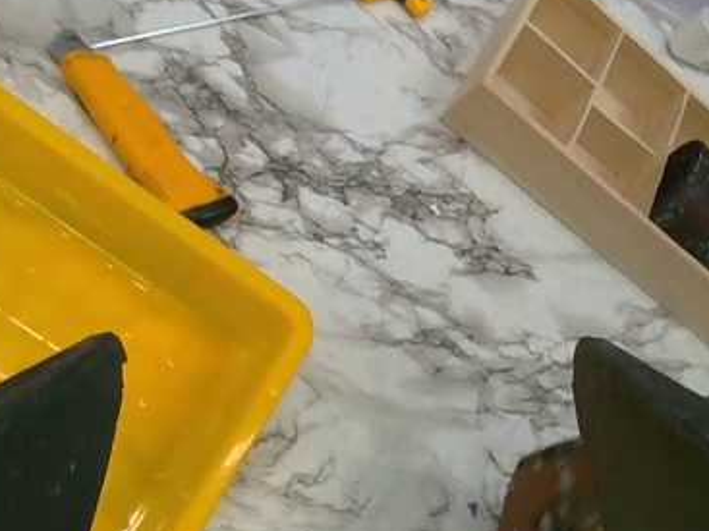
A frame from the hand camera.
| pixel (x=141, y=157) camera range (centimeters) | 41.7 |
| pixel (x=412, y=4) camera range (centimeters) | 56.0 |
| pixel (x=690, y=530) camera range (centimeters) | 9.3 |
